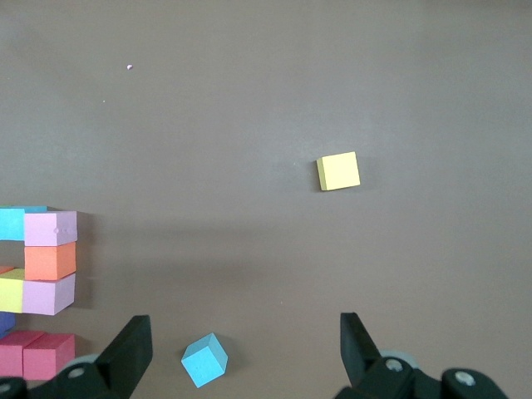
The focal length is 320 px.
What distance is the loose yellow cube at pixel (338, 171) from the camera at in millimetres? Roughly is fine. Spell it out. five hundred fifty-five millimetres
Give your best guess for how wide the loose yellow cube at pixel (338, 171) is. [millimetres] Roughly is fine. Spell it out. sixty-eight millimetres
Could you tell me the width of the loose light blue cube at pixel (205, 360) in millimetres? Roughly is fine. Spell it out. seventy-eight millimetres
